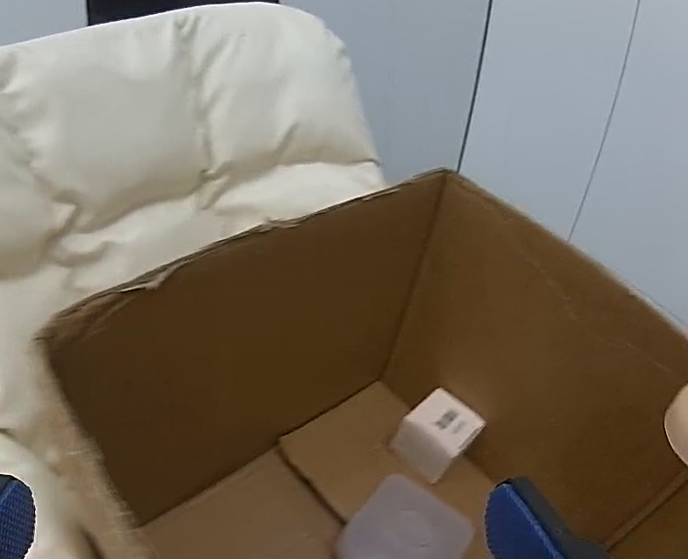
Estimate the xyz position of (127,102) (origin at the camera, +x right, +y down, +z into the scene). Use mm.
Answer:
(-172, -149, 399)

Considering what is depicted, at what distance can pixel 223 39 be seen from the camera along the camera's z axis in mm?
453

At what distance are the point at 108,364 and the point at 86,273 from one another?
0.201 meters

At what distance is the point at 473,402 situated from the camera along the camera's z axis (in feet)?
1.382

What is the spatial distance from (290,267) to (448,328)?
0.168m

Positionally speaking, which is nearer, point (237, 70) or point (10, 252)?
point (10, 252)

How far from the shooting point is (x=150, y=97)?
0.413 metres

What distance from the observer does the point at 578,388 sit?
1.132 ft

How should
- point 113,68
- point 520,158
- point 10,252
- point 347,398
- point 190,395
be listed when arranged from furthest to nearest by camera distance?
point 520,158 > point 347,398 > point 113,68 > point 10,252 > point 190,395

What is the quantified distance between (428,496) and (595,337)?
0.162m

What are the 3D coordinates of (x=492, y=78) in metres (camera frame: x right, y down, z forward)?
(0.450, -0.589, 1.466)

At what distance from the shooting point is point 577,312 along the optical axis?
1.081ft

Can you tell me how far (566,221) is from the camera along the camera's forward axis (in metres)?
1.450

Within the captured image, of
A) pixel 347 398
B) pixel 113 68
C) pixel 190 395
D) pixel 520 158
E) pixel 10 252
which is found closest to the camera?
pixel 190 395

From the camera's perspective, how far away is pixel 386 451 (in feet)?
1.397

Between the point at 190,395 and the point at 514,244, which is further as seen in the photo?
the point at 514,244

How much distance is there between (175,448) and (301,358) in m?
0.104

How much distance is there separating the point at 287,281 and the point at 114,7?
68.6 centimetres

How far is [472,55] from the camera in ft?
4.709

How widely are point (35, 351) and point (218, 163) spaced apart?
32.7 centimetres

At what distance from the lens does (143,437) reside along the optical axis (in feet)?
0.913

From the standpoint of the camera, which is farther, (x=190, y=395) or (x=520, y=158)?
(x=520, y=158)

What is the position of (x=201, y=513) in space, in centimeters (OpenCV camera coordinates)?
(-10.0, 16.9, 35.4)
